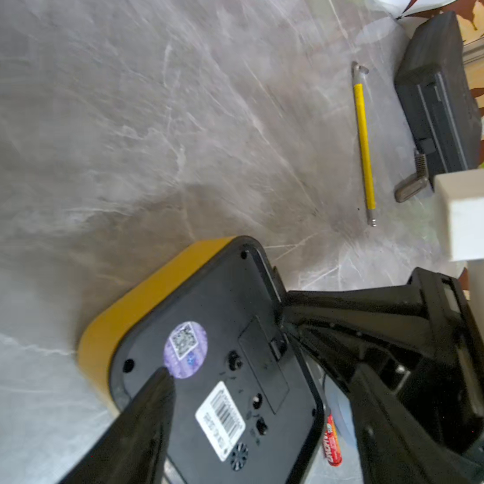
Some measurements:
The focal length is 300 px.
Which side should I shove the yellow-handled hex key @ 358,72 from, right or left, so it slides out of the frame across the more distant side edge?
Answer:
Right
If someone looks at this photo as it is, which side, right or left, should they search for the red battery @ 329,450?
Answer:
Right
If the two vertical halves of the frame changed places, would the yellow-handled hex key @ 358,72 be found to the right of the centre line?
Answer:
No
